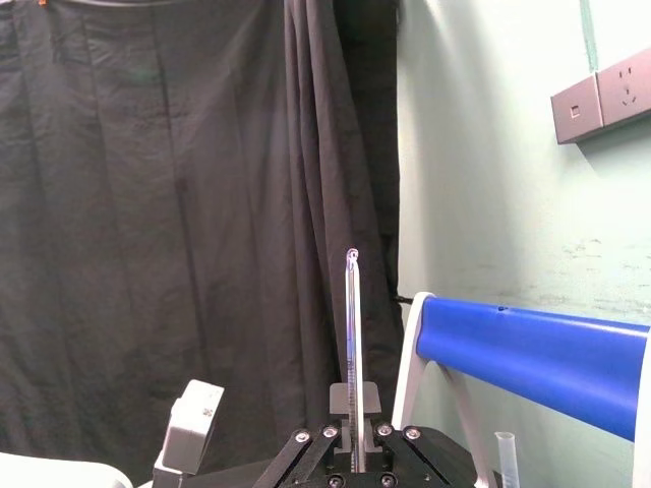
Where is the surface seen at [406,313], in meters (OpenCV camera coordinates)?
(0.239, 0.197, 1.247)

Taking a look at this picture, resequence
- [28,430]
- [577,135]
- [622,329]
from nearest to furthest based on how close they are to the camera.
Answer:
[622,329], [577,135], [28,430]

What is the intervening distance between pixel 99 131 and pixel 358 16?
2.645 feet

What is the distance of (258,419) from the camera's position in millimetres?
1131

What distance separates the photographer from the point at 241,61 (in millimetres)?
1150

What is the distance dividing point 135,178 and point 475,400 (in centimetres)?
109.8

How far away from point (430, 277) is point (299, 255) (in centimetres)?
44.2

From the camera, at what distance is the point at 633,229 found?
617 mm

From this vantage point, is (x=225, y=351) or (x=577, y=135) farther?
(x=225, y=351)

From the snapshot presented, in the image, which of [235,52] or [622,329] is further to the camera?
[235,52]

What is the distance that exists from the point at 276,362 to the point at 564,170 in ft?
2.732

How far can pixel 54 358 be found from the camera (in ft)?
3.593

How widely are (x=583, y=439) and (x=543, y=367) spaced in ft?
1.899

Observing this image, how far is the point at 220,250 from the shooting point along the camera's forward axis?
113.5cm

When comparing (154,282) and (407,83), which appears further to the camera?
(407,83)

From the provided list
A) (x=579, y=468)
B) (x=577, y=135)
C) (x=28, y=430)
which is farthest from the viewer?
(x=28, y=430)

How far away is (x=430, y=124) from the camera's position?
112.9 centimetres

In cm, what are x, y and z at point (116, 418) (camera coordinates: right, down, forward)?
(-59.3, 46.8, 110.5)

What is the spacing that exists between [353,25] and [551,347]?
1112mm

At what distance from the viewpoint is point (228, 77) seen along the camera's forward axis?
1144 millimetres

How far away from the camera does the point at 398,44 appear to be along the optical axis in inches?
49.36

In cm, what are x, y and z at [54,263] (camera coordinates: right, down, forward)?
(-76.3, 3.7, 110.1)

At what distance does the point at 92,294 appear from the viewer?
3.632 feet
